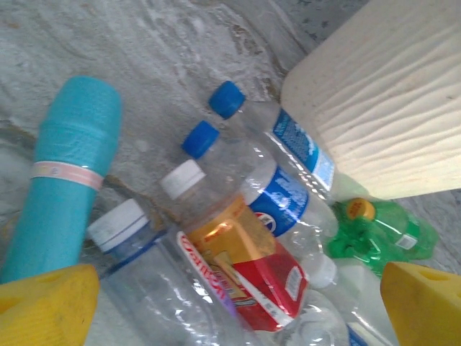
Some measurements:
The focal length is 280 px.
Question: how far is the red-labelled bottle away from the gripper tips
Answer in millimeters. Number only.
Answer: 99

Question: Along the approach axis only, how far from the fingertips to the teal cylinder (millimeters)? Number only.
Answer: 71

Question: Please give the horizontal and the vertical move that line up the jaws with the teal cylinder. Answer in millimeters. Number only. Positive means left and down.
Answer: 93, -9

